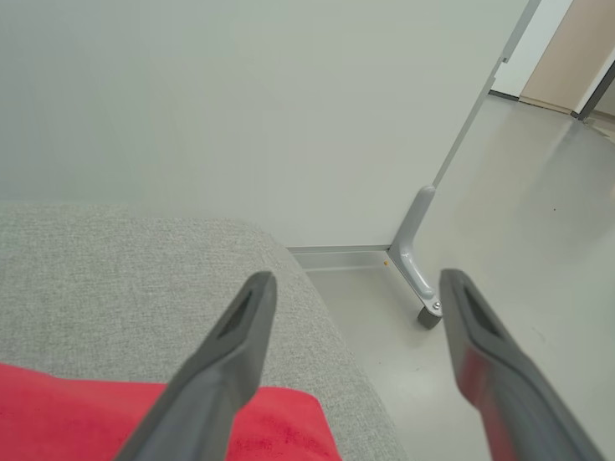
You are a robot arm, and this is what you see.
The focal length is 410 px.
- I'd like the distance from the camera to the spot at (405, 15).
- About 56.4 cm from the camera.
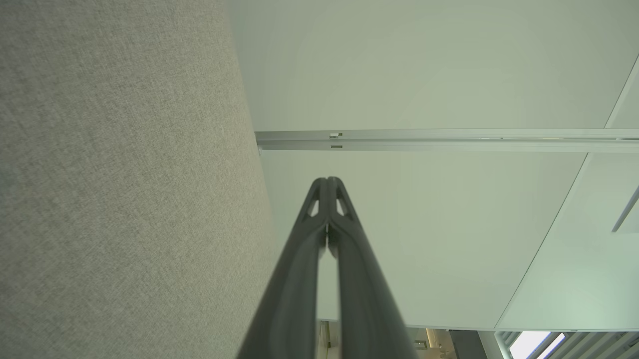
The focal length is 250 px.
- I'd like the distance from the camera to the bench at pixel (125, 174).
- About 15.6 cm from the camera.
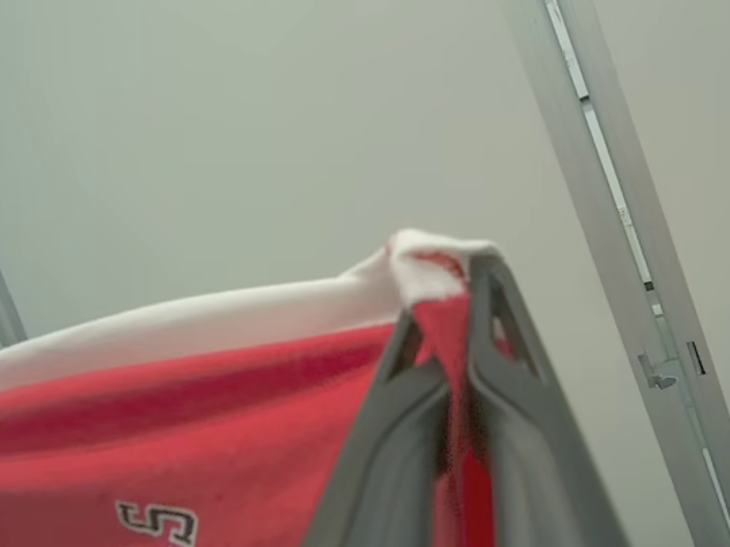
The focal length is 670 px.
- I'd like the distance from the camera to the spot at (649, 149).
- About 48.3 cm from the camera.
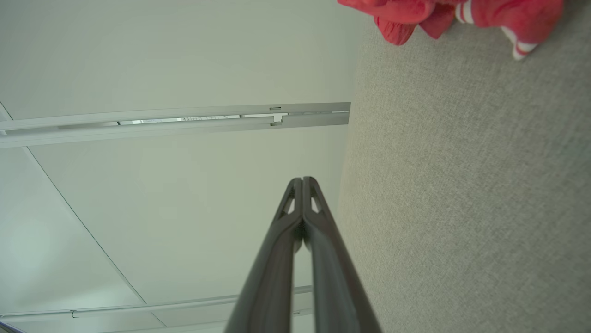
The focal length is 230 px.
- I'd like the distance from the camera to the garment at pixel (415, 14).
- About 10.3 cm from the camera.
